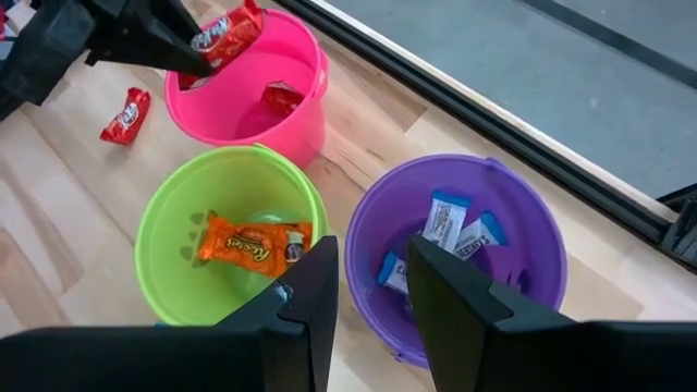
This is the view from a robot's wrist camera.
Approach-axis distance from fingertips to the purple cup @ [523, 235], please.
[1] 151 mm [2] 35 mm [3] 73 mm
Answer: [1] 151 mm
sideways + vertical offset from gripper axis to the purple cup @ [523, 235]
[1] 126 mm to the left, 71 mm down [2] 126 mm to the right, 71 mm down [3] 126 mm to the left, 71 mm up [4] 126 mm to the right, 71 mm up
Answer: [2] 126 mm to the right, 71 mm down
